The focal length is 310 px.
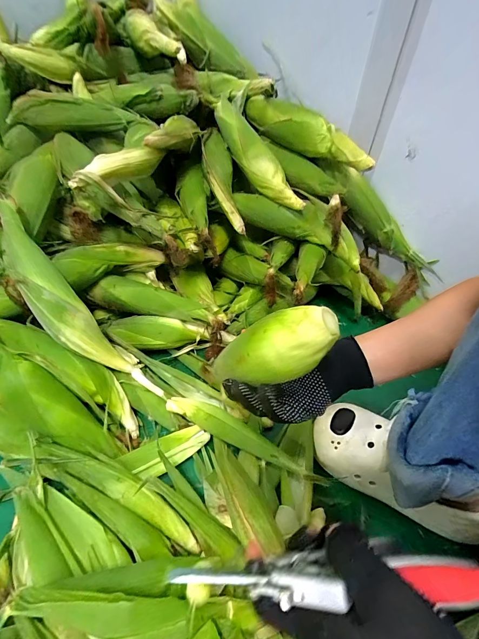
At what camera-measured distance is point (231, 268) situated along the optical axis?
2.179ft

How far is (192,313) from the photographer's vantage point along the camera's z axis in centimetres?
57.9

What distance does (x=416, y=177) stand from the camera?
0.58 meters

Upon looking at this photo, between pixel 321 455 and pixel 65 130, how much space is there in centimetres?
75.5

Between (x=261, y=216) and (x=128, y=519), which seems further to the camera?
(x=261, y=216)

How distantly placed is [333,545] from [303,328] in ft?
0.48

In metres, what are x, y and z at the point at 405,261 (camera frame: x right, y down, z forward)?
(0.354, -0.124, 0.649)

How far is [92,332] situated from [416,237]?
0.64 metres

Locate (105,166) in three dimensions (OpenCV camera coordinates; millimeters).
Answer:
(-204, -233, 464)

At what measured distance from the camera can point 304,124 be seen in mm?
561

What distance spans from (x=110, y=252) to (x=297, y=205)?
35.9 cm

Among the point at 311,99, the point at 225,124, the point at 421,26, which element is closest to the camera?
the point at 421,26

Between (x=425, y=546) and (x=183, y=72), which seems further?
(x=183, y=72)

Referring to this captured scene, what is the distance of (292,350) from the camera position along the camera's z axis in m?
0.26

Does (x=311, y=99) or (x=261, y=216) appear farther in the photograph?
(x=311, y=99)

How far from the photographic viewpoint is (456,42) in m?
0.46

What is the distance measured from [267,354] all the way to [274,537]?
0.21 m

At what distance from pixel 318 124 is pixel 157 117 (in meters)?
0.33

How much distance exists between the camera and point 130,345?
0.58 metres

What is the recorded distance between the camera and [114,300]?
0.57m

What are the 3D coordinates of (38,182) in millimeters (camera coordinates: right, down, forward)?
(-379, -258, 575)

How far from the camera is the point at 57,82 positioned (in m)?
0.70

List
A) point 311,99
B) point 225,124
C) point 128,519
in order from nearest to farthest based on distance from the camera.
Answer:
1. point 128,519
2. point 225,124
3. point 311,99
